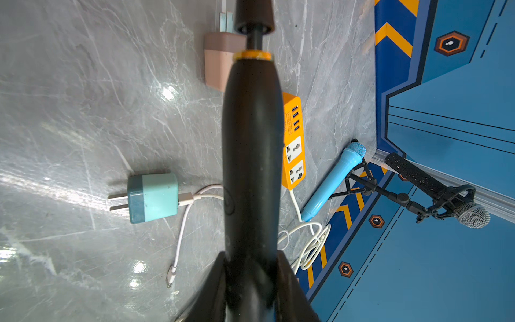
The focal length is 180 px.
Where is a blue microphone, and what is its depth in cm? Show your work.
Location: (353, 154)
Edges: (301, 215), (361, 144)
Apparent span = √((361 − 301)² + (215 − 144)²) = 93 px
Actual span ≈ 22.9 cm
Distance = focal length × actual span ÷ apparent span = 180 × 22.9 ÷ 93 = 44.3 cm
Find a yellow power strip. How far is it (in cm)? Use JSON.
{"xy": [294, 156], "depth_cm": 29.9}
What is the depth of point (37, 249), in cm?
16.2
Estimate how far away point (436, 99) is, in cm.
42.8
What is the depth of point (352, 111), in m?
0.433
